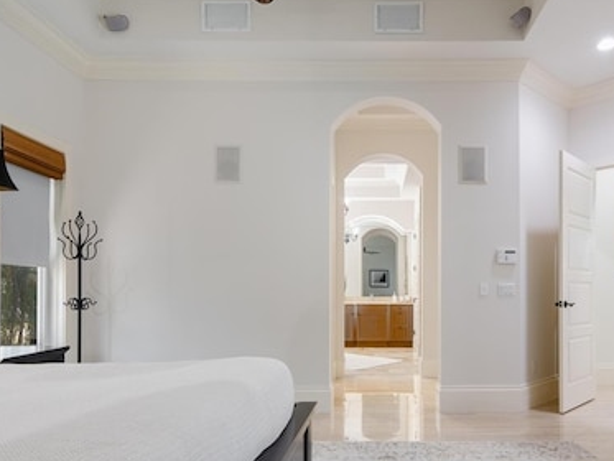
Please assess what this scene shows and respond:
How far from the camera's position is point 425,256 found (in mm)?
5530

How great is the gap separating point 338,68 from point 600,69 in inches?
91.4

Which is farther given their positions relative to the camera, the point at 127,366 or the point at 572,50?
the point at 572,50

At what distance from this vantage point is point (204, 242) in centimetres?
418

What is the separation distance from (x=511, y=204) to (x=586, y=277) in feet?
3.53

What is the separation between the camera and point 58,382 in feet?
5.60

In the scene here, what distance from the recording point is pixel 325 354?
3918 mm

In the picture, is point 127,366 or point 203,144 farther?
point 203,144

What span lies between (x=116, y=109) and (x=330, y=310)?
2576mm

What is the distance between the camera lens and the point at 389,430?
3.28m

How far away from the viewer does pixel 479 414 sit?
3629mm

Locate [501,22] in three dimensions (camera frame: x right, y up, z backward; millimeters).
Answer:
(1559, 1638, -3655)

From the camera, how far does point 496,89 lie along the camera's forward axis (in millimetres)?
4000

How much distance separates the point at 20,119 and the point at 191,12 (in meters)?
1.52

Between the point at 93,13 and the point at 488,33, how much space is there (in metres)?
3.13

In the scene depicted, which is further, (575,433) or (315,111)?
(315,111)

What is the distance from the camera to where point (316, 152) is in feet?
13.5

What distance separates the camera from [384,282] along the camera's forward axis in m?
10.8

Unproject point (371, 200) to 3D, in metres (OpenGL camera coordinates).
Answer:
(1.44, 0.63, -9.95)

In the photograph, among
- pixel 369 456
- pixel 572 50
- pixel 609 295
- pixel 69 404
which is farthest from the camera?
pixel 609 295

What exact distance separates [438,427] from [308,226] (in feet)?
6.50

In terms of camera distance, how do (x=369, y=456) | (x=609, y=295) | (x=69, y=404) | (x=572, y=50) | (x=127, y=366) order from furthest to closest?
(x=609, y=295)
(x=572, y=50)
(x=369, y=456)
(x=127, y=366)
(x=69, y=404)

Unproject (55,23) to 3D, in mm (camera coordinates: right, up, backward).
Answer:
(-1854, 1524, -3894)
